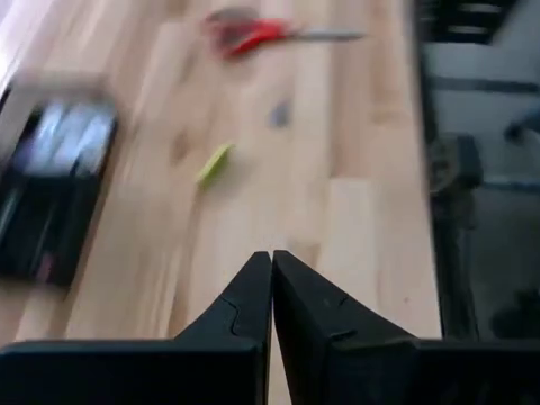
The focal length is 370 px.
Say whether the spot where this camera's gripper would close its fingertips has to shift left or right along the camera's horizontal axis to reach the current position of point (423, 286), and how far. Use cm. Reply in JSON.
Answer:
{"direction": "right", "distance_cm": 13.1}

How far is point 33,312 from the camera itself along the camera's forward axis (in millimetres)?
309

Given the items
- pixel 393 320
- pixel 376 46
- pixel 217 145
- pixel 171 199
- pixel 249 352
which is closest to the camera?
pixel 249 352

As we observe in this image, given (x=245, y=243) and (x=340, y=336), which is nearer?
(x=340, y=336)

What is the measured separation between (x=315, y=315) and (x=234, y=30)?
46.6 cm

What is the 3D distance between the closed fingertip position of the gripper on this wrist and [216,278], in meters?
0.227

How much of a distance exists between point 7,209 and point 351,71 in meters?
0.405

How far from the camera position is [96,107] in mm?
406

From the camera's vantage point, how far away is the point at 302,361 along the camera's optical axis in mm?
76

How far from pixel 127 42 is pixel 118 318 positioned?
1.150ft

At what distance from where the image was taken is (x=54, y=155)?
0.369m

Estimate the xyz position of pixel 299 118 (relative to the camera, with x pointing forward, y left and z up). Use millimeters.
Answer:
(406, -32, 92)

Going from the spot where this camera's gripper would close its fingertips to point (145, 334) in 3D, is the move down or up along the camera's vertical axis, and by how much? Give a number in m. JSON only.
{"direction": "down", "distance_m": 0.093}

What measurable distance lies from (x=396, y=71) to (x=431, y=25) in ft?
0.315

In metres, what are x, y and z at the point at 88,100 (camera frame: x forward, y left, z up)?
(0.414, 0.214, 0.120)

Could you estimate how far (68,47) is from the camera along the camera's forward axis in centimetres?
45.7

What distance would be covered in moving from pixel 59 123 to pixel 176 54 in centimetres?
16.5

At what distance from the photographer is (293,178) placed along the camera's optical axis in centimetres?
37.2

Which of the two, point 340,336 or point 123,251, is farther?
point 123,251

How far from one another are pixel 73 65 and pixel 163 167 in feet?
0.667

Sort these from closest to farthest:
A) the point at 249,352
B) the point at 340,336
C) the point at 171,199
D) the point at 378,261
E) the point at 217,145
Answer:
the point at 249,352 → the point at 340,336 → the point at 378,261 → the point at 171,199 → the point at 217,145

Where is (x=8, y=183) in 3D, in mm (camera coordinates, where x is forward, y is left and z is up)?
(357, 272, 19)

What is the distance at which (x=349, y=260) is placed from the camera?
1.100ft

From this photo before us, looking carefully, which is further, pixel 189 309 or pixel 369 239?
pixel 369 239

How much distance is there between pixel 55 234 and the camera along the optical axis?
337 mm

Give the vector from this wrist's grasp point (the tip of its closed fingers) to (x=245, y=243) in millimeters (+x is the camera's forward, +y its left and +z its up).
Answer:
(231, 25, -18)

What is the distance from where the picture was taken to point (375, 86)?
42.7 cm
